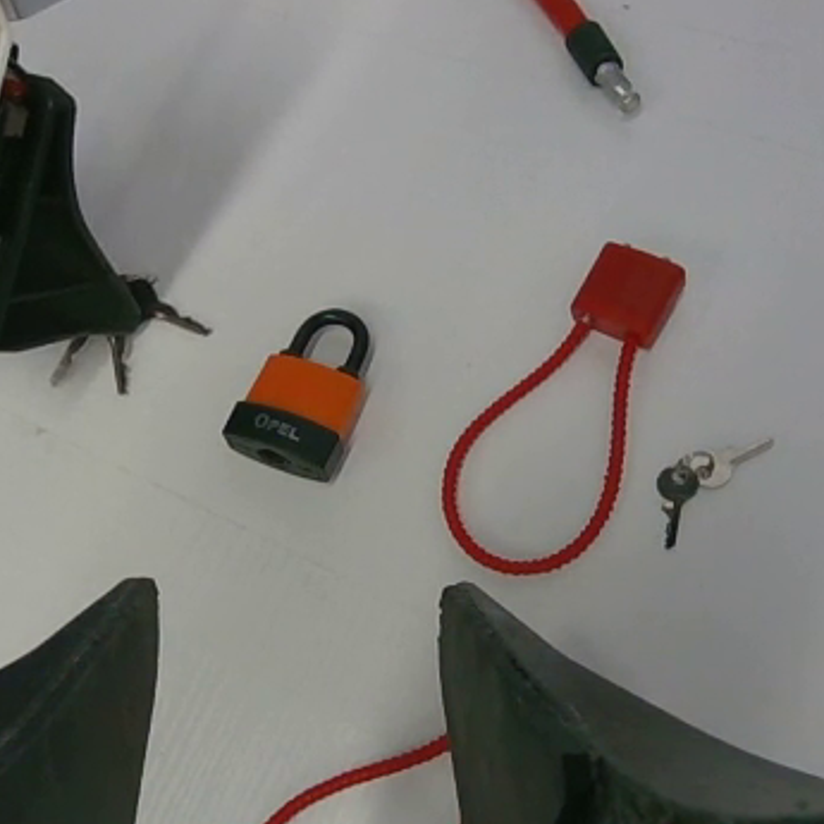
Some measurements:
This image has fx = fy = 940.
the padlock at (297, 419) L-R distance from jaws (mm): 2 left
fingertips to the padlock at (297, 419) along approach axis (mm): 172
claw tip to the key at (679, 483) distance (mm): 242
